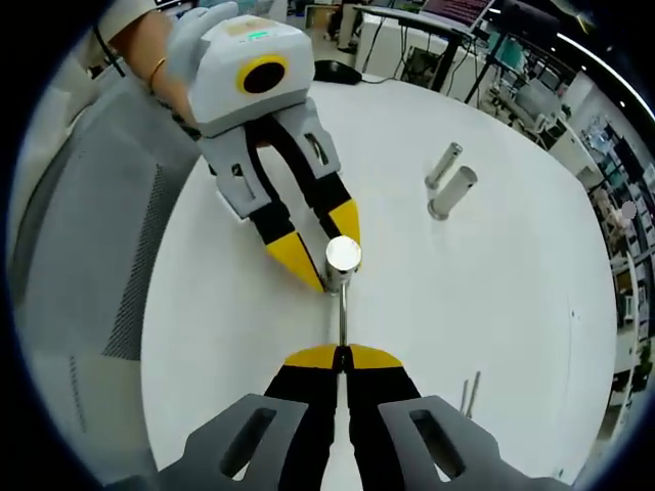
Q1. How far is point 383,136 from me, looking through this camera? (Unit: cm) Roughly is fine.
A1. About 25cm.

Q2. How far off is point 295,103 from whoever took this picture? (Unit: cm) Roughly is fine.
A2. Estimated at 12cm.

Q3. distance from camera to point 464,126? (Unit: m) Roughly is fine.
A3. Somewhere near 0.31m.

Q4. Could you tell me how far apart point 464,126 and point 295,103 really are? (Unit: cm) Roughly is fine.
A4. About 35cm apart.

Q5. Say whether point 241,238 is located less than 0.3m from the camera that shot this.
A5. Yes.

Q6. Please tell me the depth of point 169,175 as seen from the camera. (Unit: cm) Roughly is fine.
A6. Point 169,175 sits about 19cm away.

